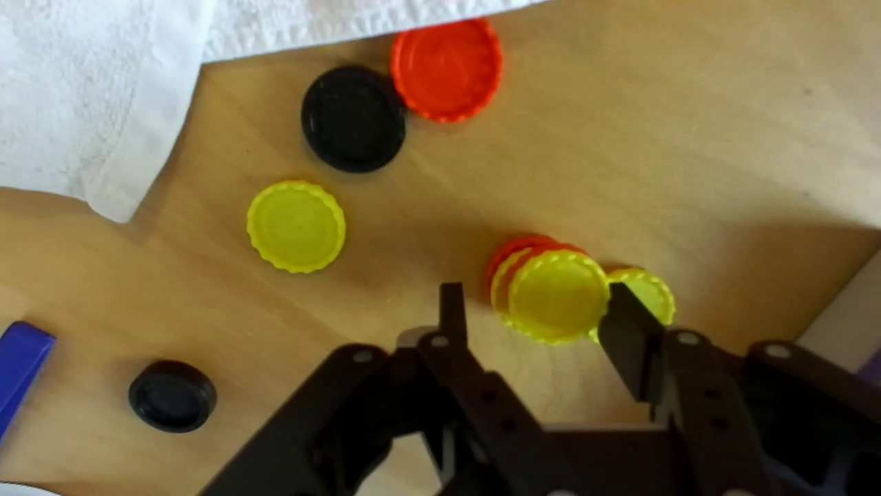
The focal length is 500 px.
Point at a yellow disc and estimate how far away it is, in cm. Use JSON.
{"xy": [294, 212], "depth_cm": 16.5}
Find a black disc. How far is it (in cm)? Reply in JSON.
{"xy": [353, 105], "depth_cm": 14.9}
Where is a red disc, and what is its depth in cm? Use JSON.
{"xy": [444, 56], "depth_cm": 14.3}
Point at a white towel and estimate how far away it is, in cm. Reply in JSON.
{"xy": [102, 59], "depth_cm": 14.0}
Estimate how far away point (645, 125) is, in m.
0.154
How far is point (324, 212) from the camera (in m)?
0.165
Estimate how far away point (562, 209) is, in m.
0.167
